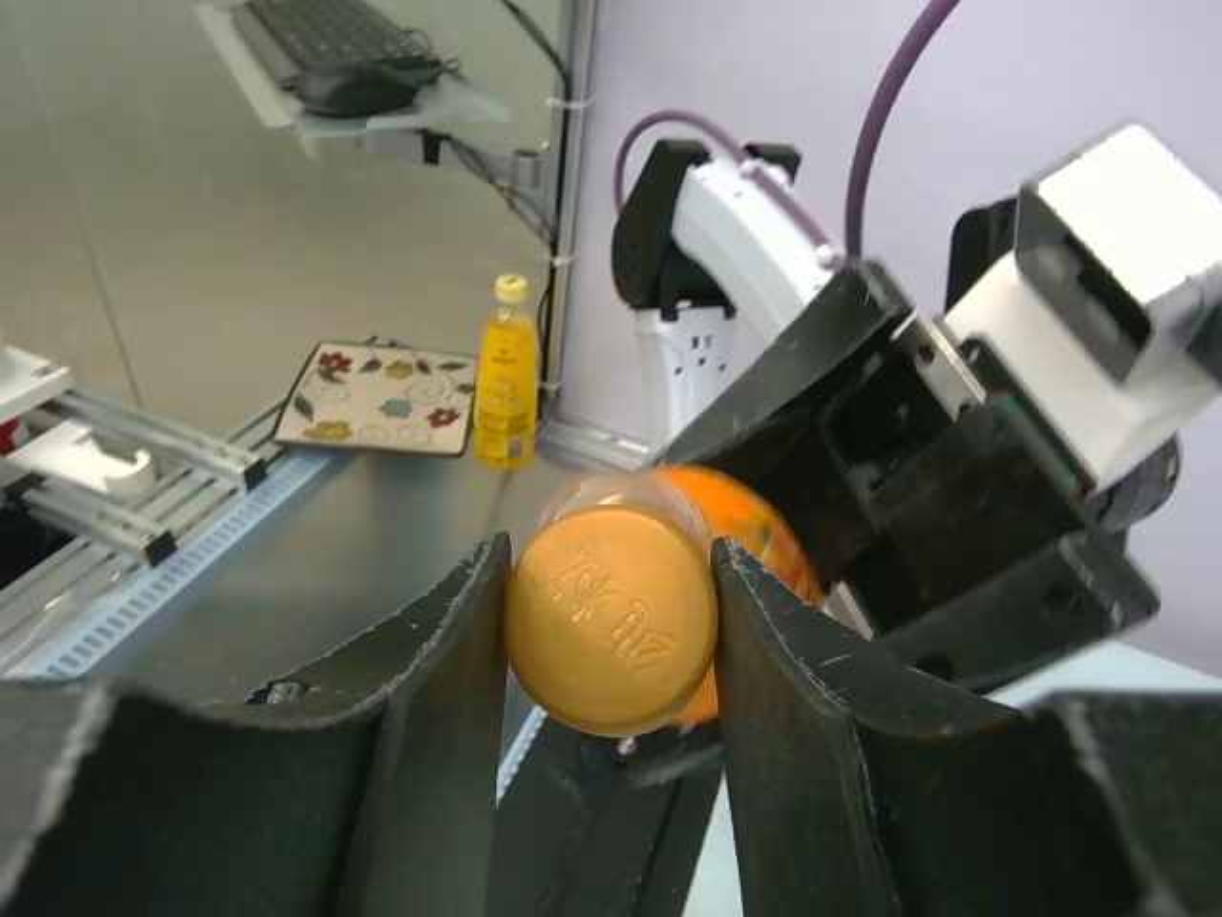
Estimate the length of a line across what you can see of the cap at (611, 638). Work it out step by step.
Actual span: about 3.9 cm
Opposite edges: (611, 507), (611, 736)
Apparent span = 736 - 507 = 229 px
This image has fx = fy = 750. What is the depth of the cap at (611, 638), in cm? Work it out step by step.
Depth = focal length * actual span / apparent span = 750 * 3.9 / 229 = 12.8 cm
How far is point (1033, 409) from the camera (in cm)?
18.7
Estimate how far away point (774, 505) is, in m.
0.23
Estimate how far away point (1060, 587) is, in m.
0.16
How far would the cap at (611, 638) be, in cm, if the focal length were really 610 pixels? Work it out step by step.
Depth = focal length * actual span / apparent span = 610 * 3.9 / 229 = 10.4 cm
